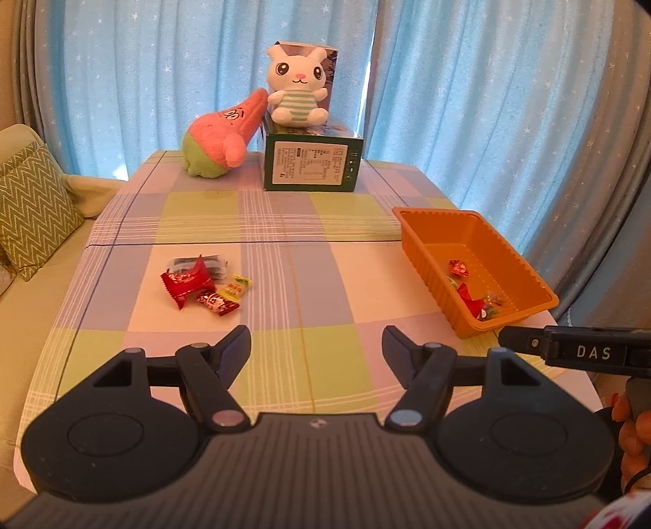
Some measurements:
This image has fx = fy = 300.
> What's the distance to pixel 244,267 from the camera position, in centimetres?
43.8
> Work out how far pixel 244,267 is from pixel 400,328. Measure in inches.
9.3
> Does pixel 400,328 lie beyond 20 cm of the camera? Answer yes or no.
Yes.
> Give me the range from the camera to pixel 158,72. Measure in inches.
30.1
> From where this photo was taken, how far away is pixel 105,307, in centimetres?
33.3
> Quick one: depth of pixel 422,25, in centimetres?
67.4
